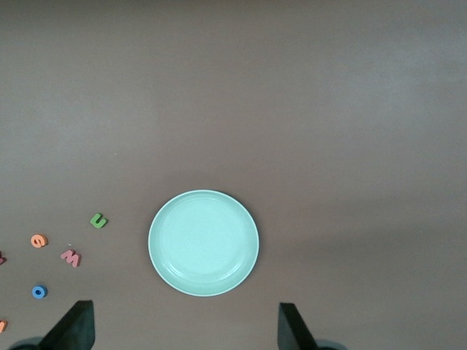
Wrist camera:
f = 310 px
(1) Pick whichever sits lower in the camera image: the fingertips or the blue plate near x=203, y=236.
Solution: The fingertips.
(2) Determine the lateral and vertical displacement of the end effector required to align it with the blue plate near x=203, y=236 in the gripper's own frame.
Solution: 0.1 inches right, then 2.5 inches down.
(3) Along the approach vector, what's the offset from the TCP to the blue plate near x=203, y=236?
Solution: 16.2 inches.
